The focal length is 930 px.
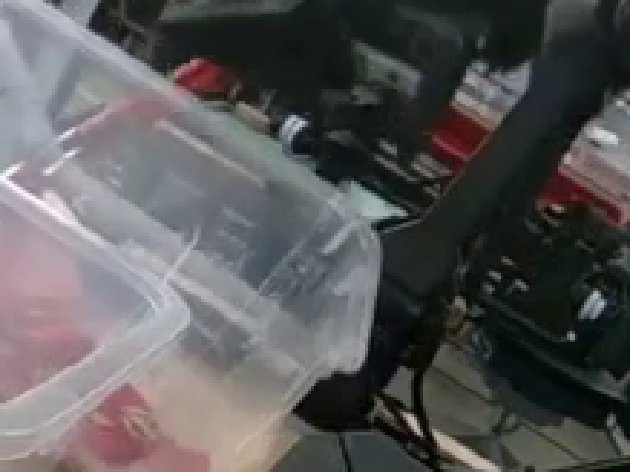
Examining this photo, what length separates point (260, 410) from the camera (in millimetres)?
429

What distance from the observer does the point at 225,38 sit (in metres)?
0.429

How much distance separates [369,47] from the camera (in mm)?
447

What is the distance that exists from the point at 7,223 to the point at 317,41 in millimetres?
165

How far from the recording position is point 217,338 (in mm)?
427

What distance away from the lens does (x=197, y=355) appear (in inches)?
16.91

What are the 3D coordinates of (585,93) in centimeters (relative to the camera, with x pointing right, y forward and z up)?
(20.2, 72.5, 10.6)

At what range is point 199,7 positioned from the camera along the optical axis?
42.5 centimetres

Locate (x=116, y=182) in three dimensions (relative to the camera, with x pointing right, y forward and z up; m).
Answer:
(-0.107, 0.498, 0.028)

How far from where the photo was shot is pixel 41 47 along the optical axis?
490mm

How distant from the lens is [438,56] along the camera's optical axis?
0.429 meters

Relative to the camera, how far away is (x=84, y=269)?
1.260 ft

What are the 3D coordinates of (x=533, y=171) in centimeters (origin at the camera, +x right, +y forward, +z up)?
(16.7, 73.7, 4.9)
